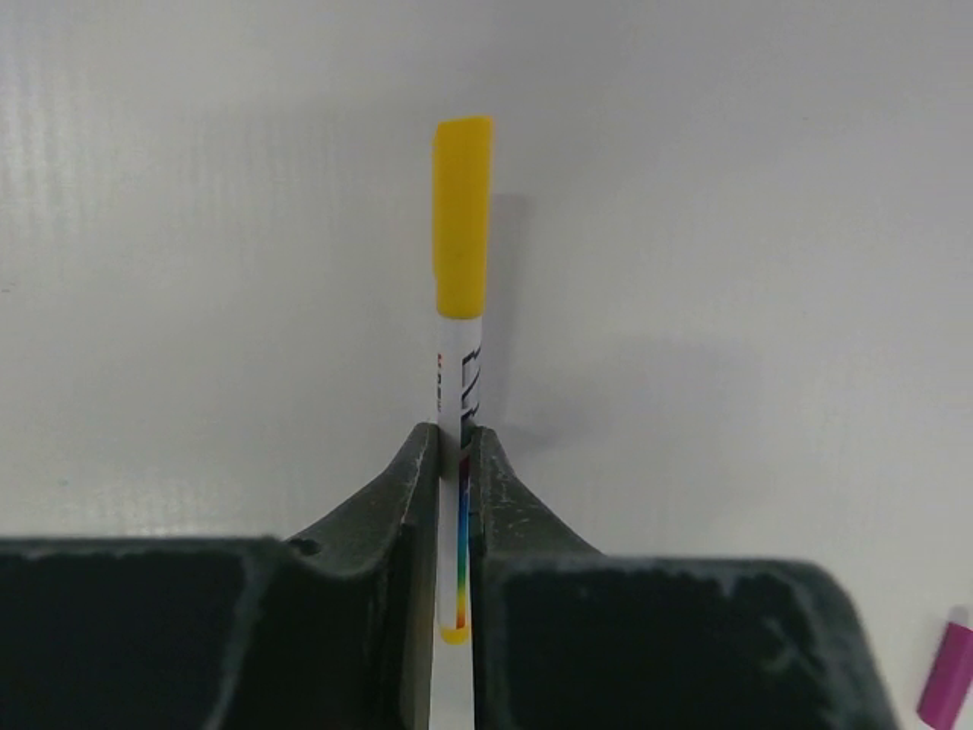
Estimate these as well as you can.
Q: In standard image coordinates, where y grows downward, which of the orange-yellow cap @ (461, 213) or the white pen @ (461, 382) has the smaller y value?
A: the orange-yellow cap
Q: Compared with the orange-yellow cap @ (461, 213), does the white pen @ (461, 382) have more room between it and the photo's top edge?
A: yes
